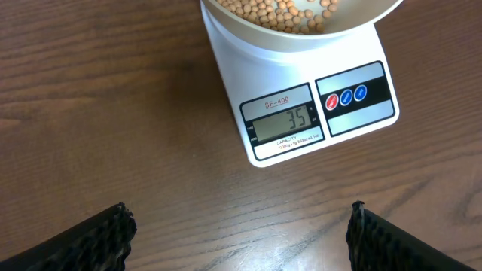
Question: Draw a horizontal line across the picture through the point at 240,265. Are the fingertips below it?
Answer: no

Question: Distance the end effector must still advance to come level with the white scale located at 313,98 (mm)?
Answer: 146

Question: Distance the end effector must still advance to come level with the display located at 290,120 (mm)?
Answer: 136

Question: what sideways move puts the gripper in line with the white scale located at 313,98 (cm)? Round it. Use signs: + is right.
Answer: +7

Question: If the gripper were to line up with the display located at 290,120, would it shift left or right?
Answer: right

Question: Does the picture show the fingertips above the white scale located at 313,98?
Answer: no

